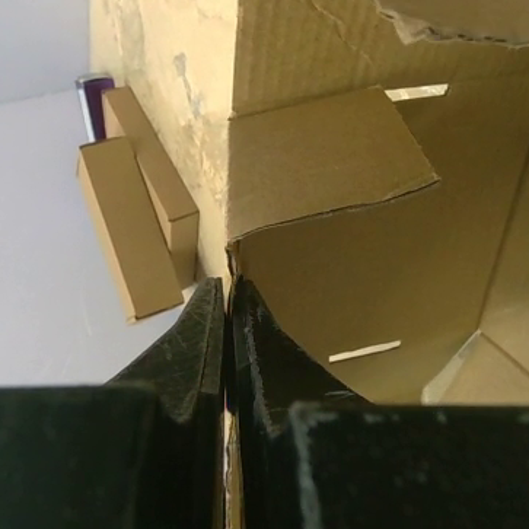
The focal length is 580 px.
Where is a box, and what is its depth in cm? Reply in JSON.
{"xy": [110, 172], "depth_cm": 57.0}
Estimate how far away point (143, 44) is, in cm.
54.9
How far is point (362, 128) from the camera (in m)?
0.145
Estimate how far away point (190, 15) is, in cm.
42.0
